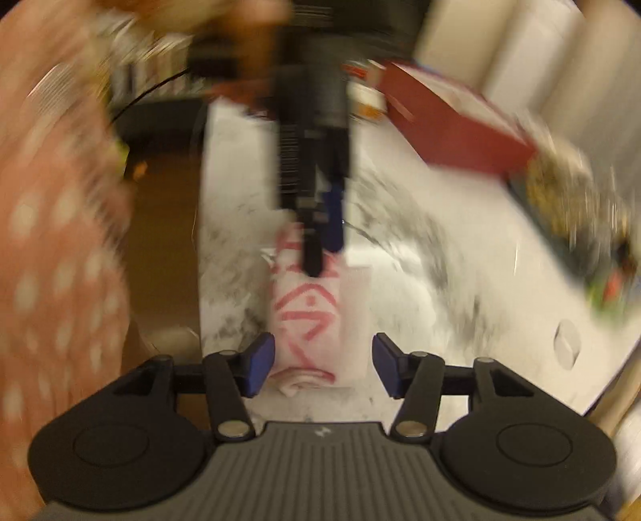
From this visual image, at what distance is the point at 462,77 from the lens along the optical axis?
69.37 inches

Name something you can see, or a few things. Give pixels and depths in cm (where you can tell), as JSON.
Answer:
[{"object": "red box", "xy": [453, 124], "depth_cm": 33.6}, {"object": "bag", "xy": [317, 321]}, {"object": "table", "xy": [441, 281], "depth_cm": 26.7}]

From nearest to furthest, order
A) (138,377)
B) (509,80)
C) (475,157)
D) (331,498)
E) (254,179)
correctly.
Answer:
(331,498) → (138,377) → (254,179) → (475,157) → (509,80)

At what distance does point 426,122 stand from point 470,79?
2.199m

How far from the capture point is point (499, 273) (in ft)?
0.978

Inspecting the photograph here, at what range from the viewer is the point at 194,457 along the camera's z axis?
46 mm

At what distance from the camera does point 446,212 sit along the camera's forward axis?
337 mm

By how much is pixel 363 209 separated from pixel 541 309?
244 millimetres

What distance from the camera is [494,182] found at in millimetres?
442

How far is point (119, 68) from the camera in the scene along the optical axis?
0.922 meters

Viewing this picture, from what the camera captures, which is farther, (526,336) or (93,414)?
(526,336)

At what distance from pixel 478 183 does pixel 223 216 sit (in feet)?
1.274

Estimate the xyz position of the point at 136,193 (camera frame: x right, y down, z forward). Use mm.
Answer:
(-891, -410, 1195)

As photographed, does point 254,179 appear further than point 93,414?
Yes

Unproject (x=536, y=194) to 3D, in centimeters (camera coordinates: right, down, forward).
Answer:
(40.6, -16.1, 44.4)

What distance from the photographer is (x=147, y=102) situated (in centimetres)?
113.7

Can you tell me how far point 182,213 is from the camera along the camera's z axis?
1.187 metres

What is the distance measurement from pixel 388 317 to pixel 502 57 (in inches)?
96.67
